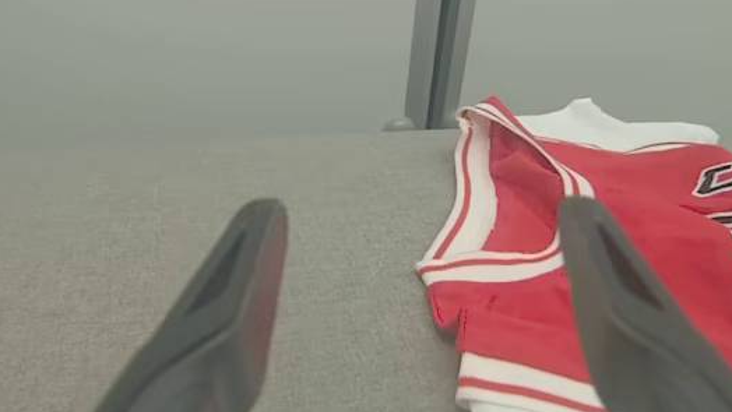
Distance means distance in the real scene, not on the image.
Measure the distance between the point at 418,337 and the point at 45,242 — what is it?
170 mm

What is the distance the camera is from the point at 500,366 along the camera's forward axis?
241mm

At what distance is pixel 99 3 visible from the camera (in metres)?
0.61

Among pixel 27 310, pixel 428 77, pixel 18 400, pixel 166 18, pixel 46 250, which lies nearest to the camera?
pixel 18 400

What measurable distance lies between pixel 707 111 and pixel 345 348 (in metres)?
0.76

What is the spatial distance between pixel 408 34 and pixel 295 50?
118 millimetres

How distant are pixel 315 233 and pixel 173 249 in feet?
0.20

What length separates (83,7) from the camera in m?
0.61

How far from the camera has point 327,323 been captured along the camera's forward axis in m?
0.27

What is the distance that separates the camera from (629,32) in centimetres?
77.2

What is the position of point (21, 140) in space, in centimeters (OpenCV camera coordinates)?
(-31.4, -6.1, 65.6)

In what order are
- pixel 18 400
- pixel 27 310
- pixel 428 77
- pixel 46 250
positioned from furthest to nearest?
pixel 428 77, pixel 46 250, pixel 27 310, pixel 18 400

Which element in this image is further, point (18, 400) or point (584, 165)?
point (584, 165)

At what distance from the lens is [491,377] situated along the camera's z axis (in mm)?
237

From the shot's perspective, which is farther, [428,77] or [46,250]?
[428,77]

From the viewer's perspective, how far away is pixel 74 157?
395mm

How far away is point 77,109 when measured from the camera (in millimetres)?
657

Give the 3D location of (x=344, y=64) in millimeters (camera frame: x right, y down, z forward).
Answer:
(-21, -145, 704)

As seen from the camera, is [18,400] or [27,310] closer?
[18,400]

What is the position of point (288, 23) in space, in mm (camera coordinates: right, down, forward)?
(-74, -177, 665)

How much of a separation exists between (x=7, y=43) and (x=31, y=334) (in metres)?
0.44

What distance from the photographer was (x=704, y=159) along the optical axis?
1.214ft

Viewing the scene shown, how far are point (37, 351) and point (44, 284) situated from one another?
0.04m
